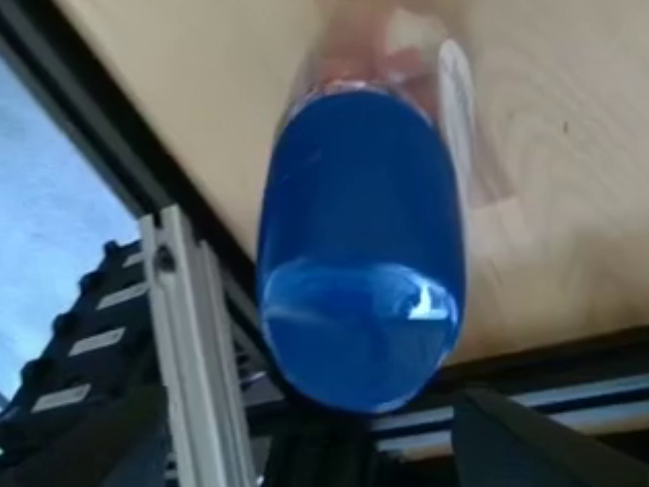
Seen from the camera, the spot at (x=221, y=56) lies at a depth of 193 mm.
Relative to the camera, the blue bottle @ (x=361, y=234) sits at a depth of 111 mm.
In this photo, of the spot at (x=549, y=358) and the spot at (x=17, y=215), the more distant one is the spot at (x=17, y=215).
Looking through the camera, the spot at (x=598, y=114) is about 179 mm away.
